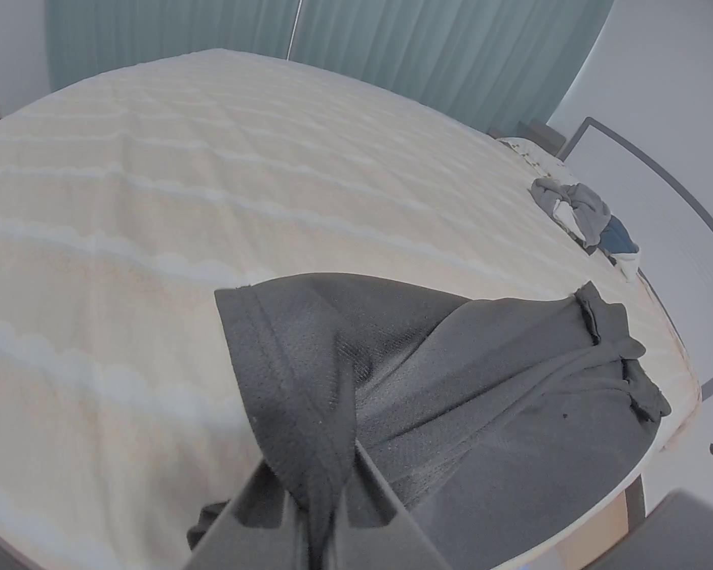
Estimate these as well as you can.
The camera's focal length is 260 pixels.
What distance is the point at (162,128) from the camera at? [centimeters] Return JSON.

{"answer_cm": 22.0}

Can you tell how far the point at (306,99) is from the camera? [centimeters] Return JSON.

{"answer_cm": 45.4}

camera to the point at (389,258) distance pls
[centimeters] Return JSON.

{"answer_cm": 20.9}

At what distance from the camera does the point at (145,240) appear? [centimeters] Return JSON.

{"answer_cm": 13.1}

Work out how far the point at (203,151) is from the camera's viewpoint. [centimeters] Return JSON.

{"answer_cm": 21.4}

